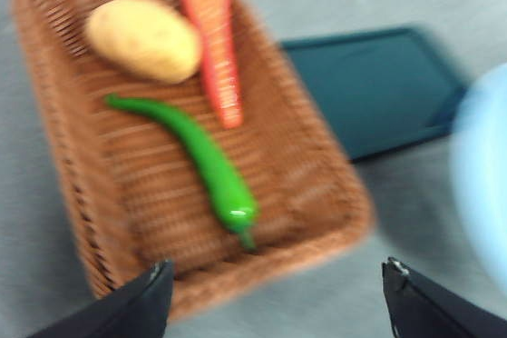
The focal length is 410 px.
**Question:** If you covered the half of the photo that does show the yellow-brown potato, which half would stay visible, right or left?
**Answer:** right

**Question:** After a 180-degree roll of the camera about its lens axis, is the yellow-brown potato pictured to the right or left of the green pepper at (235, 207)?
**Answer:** right

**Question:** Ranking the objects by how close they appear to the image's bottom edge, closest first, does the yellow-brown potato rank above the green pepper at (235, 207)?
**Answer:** no

